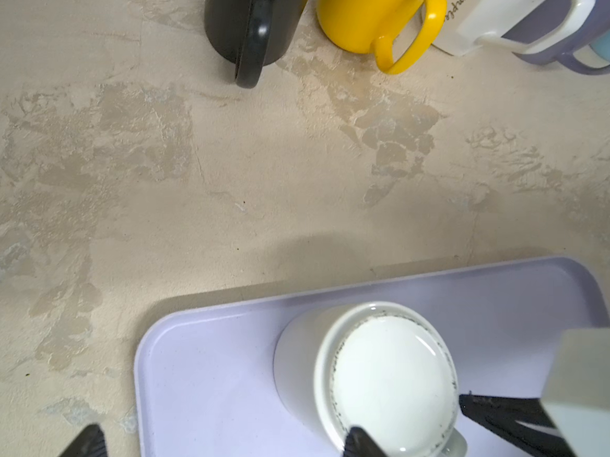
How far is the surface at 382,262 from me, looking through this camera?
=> 30.5 centimeters.
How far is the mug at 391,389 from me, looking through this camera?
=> 19.3 centimeters.
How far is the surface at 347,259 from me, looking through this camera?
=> 29.5 centimeters.
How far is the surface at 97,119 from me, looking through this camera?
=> 25.2 centimeters.
